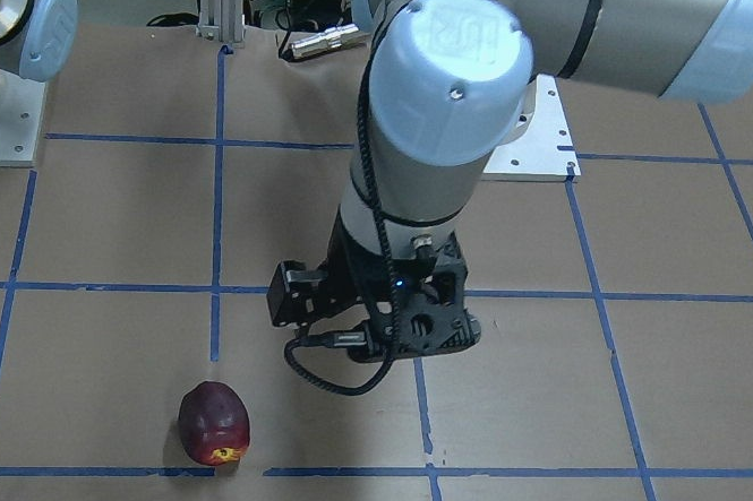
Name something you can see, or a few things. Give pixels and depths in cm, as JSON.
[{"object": "dark red apple", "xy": [213, 419], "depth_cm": 80.5}]
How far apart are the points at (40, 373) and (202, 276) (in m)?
0.228
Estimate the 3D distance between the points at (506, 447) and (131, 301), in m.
0.470
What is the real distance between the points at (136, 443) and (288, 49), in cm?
65.3
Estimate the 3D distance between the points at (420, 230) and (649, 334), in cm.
61.8
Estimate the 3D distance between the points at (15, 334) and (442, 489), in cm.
52.1
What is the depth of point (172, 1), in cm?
226.3
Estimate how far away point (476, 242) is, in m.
1.030
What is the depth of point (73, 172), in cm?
105.1
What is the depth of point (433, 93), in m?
0.377
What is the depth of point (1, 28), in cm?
85.5
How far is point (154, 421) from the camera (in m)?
0.878
